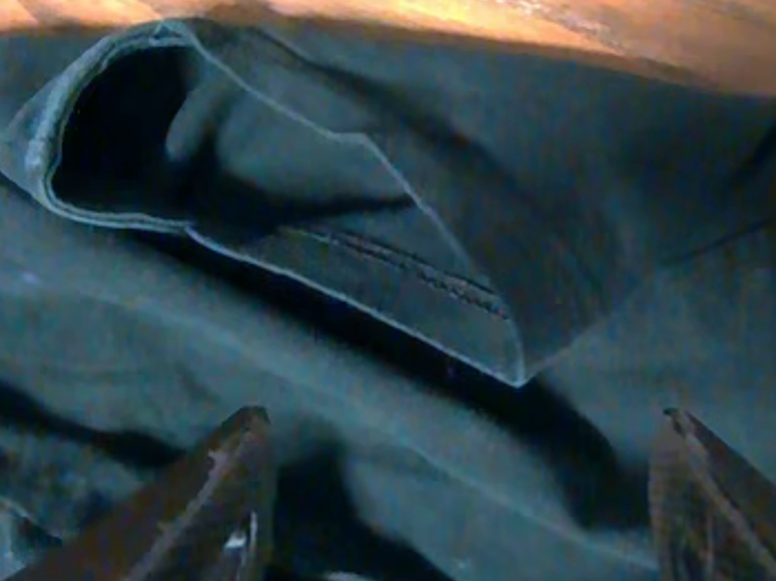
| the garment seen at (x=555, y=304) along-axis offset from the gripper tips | 55 mm |
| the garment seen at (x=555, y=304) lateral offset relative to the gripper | Right by 19 mm |
